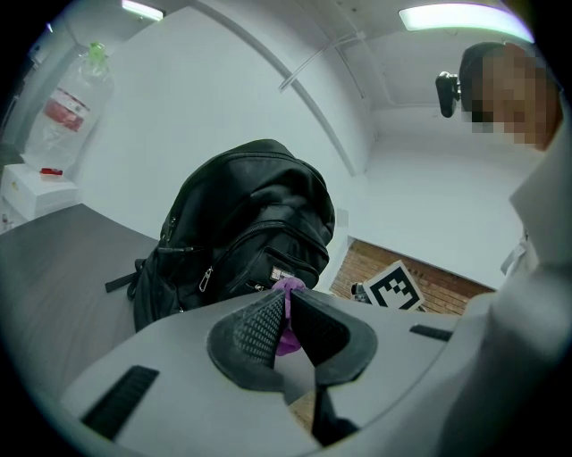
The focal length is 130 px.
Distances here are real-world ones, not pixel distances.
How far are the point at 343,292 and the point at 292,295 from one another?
5.398ft

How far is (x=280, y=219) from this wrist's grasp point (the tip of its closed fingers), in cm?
9.3

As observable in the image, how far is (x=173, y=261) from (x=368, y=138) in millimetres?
2247

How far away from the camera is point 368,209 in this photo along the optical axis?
1445 mm

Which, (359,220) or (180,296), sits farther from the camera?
(359,220)

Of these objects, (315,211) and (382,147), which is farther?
(382,147)

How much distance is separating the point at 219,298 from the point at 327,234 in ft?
0.878

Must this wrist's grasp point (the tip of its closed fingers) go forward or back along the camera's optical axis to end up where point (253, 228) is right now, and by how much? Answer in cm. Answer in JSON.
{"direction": "forward", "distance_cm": 4.8}

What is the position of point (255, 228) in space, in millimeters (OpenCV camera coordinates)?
(-37, 4, 158)

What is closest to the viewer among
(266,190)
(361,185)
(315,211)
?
(266,190)

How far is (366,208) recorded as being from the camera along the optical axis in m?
1.464

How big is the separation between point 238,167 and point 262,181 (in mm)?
39

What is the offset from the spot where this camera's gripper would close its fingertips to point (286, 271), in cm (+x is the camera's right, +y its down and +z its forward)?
(-0.7, 3.7, 14.0)

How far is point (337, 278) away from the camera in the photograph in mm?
1527

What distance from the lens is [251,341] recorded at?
0.062m

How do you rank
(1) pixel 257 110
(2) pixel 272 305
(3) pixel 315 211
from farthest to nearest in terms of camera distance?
(1) pixel 257 110 > (3) pixel 315 211 > (2) pixel 272 305

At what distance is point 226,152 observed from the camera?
0.572 feet

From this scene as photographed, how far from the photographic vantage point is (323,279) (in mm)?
1461

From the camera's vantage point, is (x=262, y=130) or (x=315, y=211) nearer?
(x=315, y=211)

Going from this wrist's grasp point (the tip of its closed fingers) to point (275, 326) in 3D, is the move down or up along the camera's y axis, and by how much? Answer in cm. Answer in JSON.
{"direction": "down", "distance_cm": 2.4}

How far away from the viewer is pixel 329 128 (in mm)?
1067

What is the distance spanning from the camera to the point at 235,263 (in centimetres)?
15.7

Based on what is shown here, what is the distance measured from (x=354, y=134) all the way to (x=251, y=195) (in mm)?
1733

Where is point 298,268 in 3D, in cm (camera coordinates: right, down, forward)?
(2.5, 9.1, 27.4)

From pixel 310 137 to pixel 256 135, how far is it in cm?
49.6

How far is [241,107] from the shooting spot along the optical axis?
0.634 m

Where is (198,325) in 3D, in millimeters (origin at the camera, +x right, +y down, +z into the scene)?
(-43, 49, 50)
